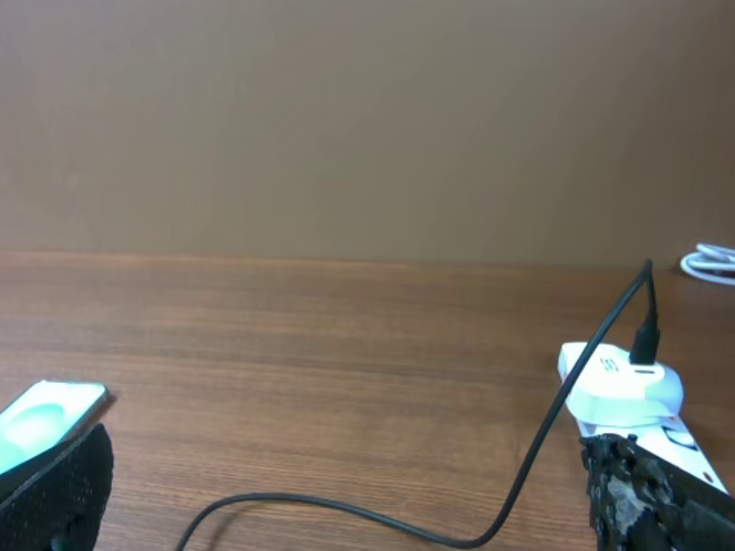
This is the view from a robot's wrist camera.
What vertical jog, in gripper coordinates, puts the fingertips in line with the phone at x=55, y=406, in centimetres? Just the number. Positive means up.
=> -18
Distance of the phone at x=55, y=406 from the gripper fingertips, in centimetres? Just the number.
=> 37
